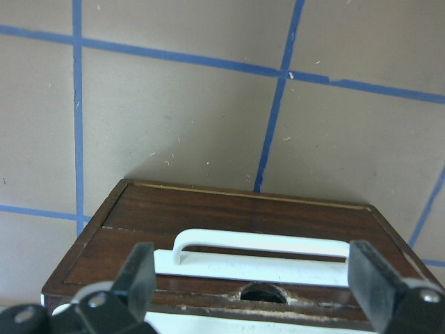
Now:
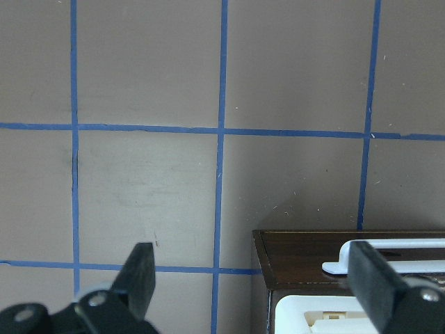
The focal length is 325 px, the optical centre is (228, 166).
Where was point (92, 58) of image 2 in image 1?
out of view
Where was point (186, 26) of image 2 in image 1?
out of view
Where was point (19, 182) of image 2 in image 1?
out of view
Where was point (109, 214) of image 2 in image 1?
out of view
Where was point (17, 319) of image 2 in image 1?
on the gripper
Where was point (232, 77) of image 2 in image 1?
out of view
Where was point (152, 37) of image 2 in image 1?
out of view
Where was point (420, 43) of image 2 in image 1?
out of view
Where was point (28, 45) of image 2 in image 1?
out of view
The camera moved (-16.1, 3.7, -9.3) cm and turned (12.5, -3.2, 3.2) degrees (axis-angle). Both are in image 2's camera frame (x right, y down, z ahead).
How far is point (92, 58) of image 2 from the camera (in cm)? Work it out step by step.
Same point in image 1: out of view, so can't triangulate
Depth ≈ 52.0 cm
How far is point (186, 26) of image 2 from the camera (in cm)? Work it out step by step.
Same point in image 1: out of view, so can't triangulate
Depth ≈ 51.5 cm
